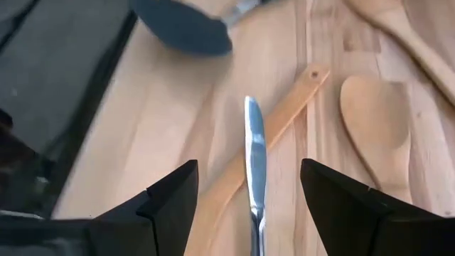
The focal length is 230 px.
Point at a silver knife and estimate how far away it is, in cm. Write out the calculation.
Location: (254, 153)
Endpoints: (247, 176), (266, 175)
Size in the image = √((266 − 247)² + (176 − 175)²) = 19 px
True size ≈ 1.7 cm
Distance = focal length × true size ÷ size in the image = 230 × 1.7 ÷ 19 = 20.6 cm
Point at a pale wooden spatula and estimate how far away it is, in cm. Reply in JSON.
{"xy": [234, 177], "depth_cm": 21.1}
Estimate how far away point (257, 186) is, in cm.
20.2
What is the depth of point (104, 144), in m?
0.237
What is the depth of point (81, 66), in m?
0.282
